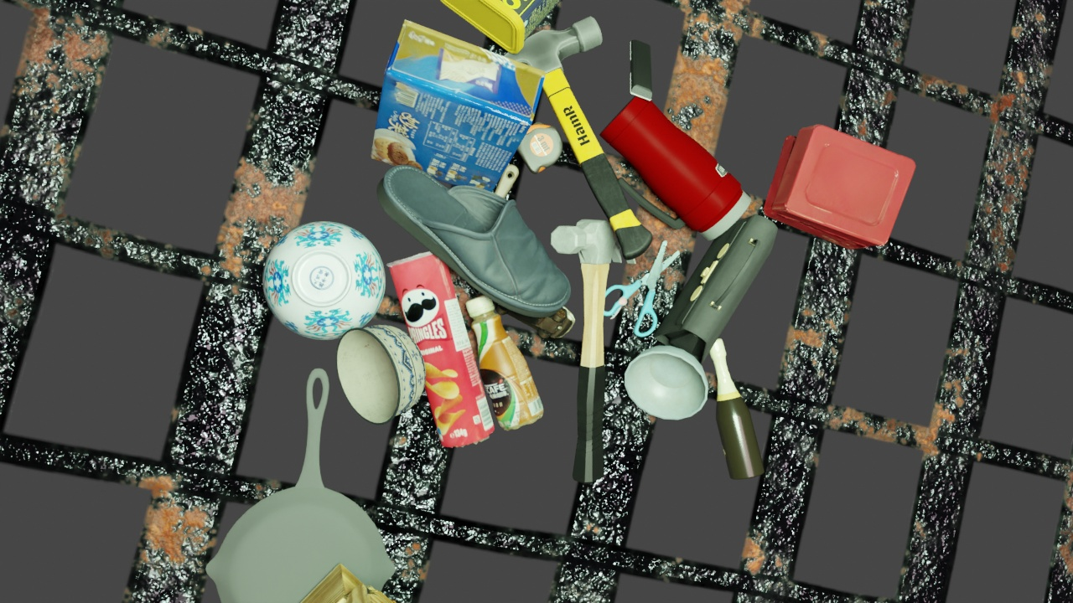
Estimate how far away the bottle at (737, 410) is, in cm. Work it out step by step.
Edges: (715, 340), (748, 478)
True size across the line of sight ≈ 18.9 cm
Size in the image = √((748 − 715)² + (478 − 340)²) = 142 px
Focal length ≈ 770 px
Distance from the camera = focal length × true size ÷ size in the image = 770 × 18.9 ÷ 142 = 102.5 cm
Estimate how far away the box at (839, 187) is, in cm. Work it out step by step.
Edges: (777, 165), (899, 211)
True size across the line of sight ≈ 17.6 cm
Size in the image = √((899 − 777)² + (211 − 165)²) = 130 px
Distance from the camera = focal length × true size ÷ size in the image = 770 × 17.6 ÷ 130 = 104.2 cm
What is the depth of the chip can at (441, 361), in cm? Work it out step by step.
Edges: (415, 255), (472, 444)
True size across the line of sight ≈ 23.9 cm
Size in the image = √((472 − 415)² + (444 − 255)²) = 197 px
Distance from the camera = focal length × true size ÷ size in the image = 770 × 23.9 ÷ 197 = 93.4 cm
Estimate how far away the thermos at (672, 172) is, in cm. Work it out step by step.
Edges: (619, 112), (731, 222)
True size across the line of sight ≈ 20.3 cm
Size in the image = √((731 − 619)² + (222 − 112)²) = 157 px
Distance from the camera = focal length × true size ÷ size in the image = 770 × 20.3 ÷ 157 = 99.6 cm
